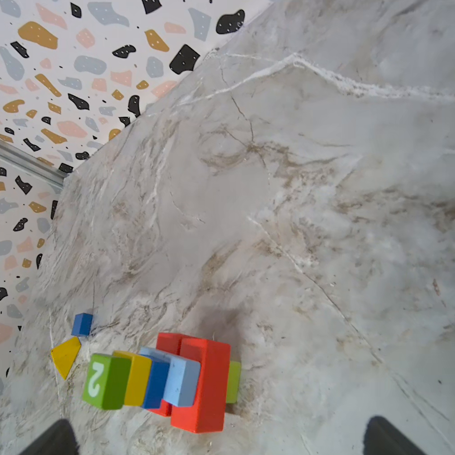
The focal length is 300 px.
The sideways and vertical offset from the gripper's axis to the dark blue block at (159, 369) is 4.2 cm left and 7.5 cm down.
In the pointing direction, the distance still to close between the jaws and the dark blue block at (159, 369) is 10.0 cm.
